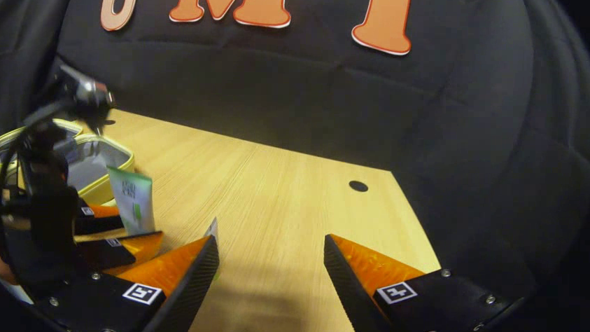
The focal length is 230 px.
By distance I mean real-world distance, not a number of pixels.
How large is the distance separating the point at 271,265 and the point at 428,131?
0.572m

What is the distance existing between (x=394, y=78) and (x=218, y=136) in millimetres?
545

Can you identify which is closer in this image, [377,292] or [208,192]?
[377,292]

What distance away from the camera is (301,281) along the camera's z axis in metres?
0.285

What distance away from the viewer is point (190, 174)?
1.512 feet

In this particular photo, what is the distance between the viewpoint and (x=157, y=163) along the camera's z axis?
18.12 inches

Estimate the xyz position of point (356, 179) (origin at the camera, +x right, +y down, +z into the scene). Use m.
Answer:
(0.167, 0.044, 0.590)

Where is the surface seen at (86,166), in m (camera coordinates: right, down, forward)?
(-0.477, 0.021, 0.349)

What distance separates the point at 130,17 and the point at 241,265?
2.731ft

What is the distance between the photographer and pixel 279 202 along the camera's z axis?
44.6 centimetres

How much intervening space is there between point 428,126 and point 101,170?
860 mm

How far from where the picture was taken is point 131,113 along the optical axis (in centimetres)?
67.6

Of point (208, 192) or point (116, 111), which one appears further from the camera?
point (116, 111)

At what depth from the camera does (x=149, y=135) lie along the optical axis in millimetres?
564

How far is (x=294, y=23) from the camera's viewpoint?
0.433 meters

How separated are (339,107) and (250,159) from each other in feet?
0.924

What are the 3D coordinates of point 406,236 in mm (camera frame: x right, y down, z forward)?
(237, 173, 410)

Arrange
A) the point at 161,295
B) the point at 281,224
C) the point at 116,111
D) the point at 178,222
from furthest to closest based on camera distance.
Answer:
the point at 116,111
the point at 281,224
the point at 178,222
the point at 161,295

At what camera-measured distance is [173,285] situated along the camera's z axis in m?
0.081

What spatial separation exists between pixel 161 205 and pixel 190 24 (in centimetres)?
52.9

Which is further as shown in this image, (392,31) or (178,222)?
(392,31)

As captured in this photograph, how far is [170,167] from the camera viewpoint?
460 millimetres

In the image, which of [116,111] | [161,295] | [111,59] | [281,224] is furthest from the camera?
[116,111]
